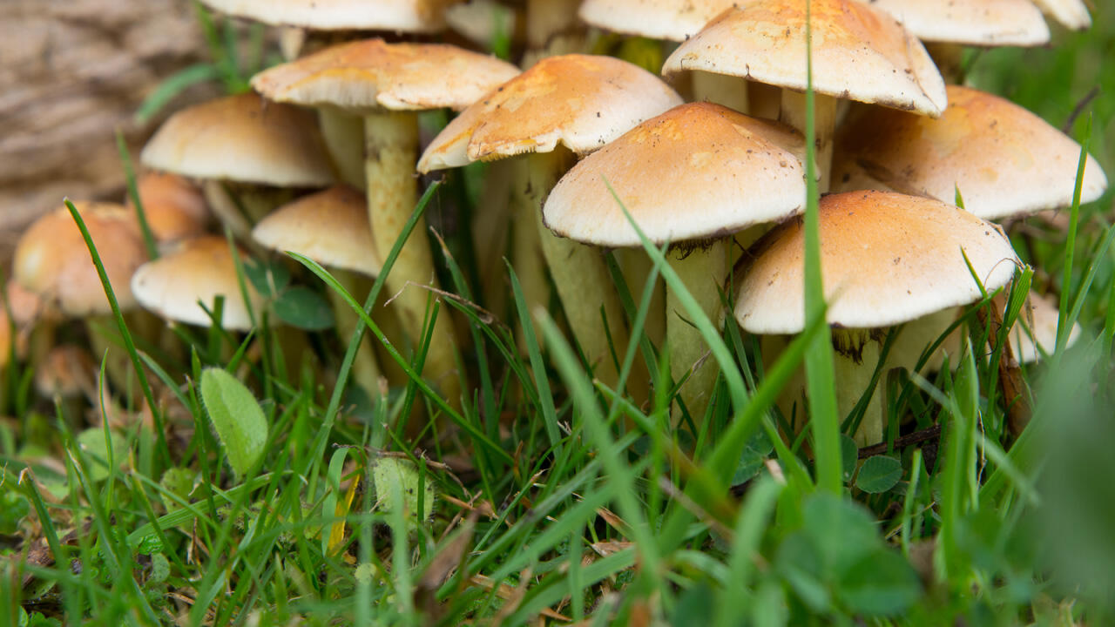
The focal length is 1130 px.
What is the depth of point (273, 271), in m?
0.273
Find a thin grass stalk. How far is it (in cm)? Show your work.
Pixel: (125, 334)
Opposite edges: (67, 198), (170, 464)
Size in pixels = √((170 − 67)² + (464 − 198)²) = 285 px
Real size ≈ 5.5 cm
Distance from the camera = focal length × real size / size in pixels = 1130 × 5.5 / 285 = 21.8 cm
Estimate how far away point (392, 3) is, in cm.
25.0
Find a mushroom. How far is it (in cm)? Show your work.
Pixel: (393, 146)
Opposite edges: (373, 39), (449, 397)
Size in pixels = √((449 − 373)² + (397 − 39)²) = 366 px
Real size ≈ 7.8 cm
Distance from the camera = focal length × real size / size in pixels = 1130 × 7.8 / 366 = 24.1 cm
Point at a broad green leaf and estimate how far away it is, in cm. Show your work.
Pixel: (234, 419)
Opposite edges: (214, 368), (253, 463)
Size in pixels = √((253 − 214)² + (463 − 368)²) = 103 px
Real size ≈ 2.0 cm
Distance from the camera = focal length × real size / size in pixels = 1130 × 2.0 / 103 = 21.9 cm
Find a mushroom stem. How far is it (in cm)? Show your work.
Pixel: (415, 250)
Opposite edges: (379, 114), (450, 401)
Size in pixels = √((450 − 379)² + (401 − 114)²) = 296 px
Real size ≈ 6.8 cm
Distance from the camera = focal length × real size / size in pixels = 1130 × 6.8 / 296 = 26.0 cm
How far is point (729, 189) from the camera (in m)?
0.186
